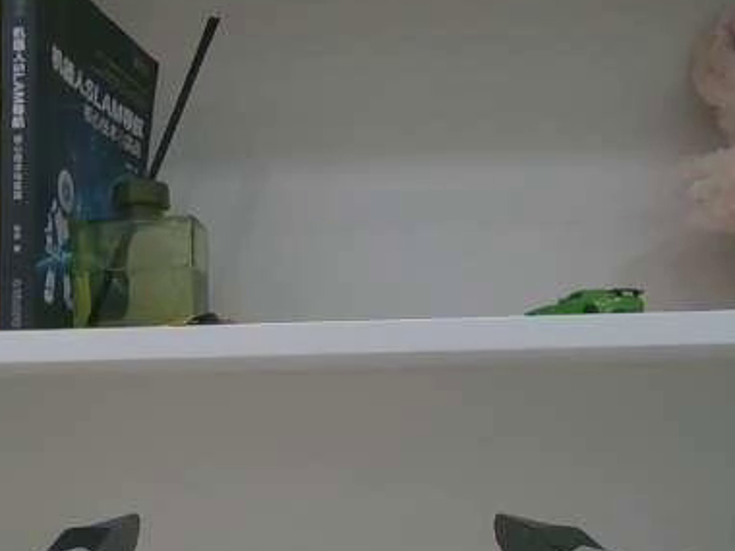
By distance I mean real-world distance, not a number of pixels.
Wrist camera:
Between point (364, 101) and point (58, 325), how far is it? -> It's about 333 mm.
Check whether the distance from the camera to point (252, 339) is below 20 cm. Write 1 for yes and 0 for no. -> 0
